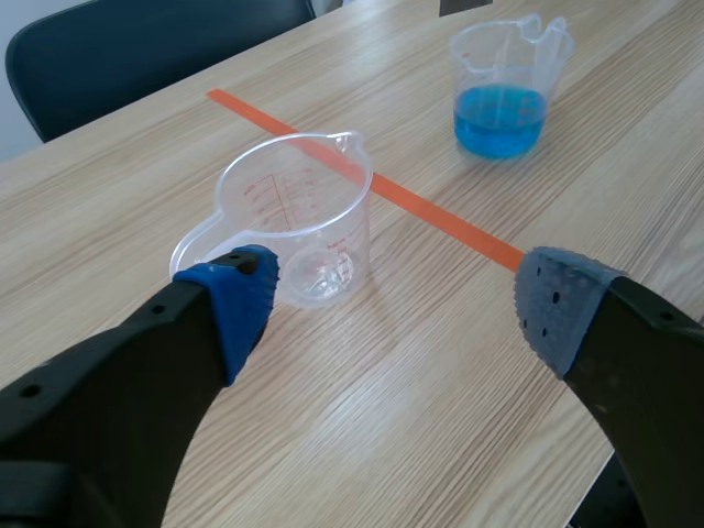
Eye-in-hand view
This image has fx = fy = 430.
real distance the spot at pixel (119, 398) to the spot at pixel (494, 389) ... 8.6 inches
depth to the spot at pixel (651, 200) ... 13.2 inches
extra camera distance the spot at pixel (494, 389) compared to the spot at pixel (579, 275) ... 6.1 inches
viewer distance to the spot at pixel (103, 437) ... 2.7 inches
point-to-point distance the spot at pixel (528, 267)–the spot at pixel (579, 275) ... 0.9 inches
